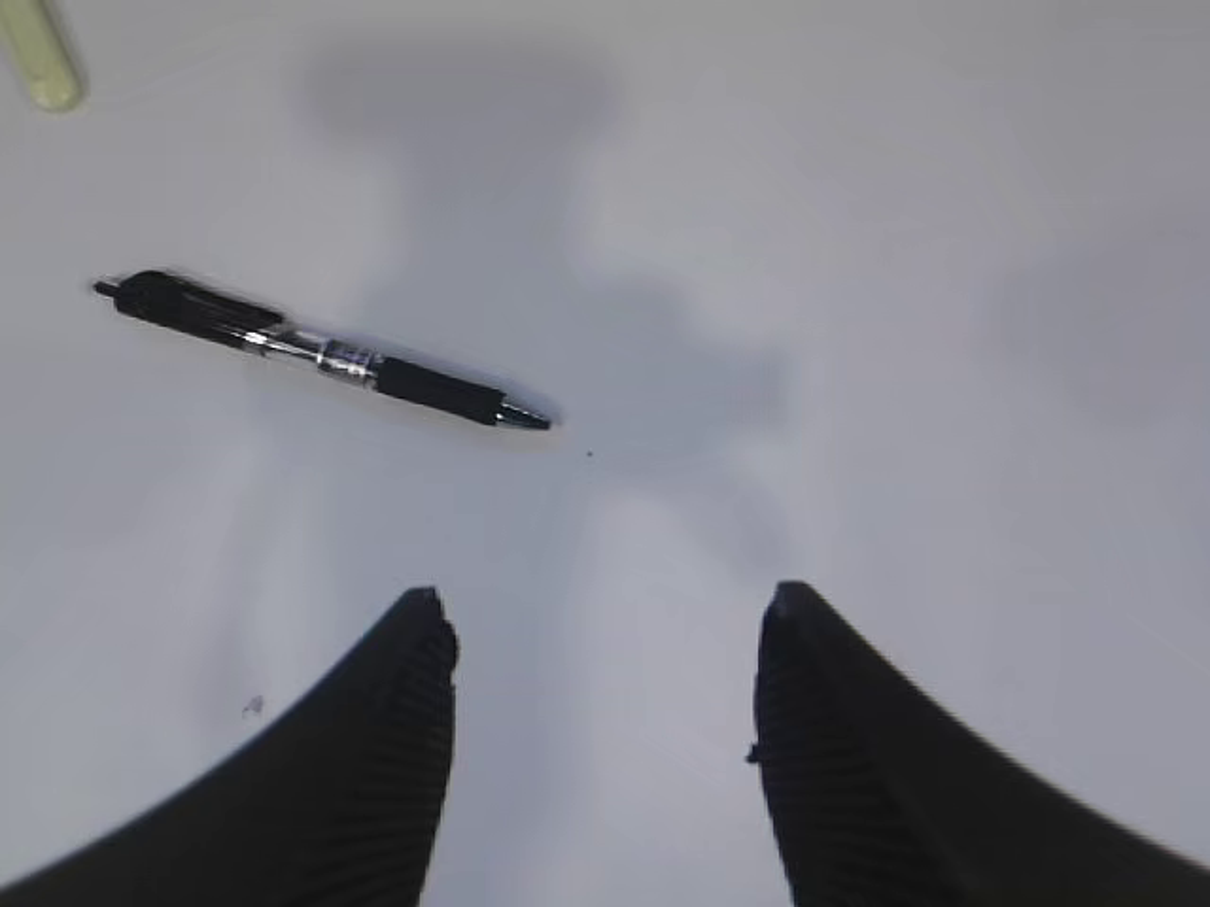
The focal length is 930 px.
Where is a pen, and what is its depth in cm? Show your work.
Pixel: (157, 297)
Edge pixels: (107, 281), (549, 421)
Size in pixels = sqrt((549 - 107)**2 + (421 - 281)**2) = 464 px
Physical size ~ 14.8 cm
Distance from the camera = focal length * physical size / size in pixels = 930 * 14.8 / 464 = 29.7 cm
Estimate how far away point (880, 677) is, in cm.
9.2
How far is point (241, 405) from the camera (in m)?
0.293
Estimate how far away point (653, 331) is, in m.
0.290
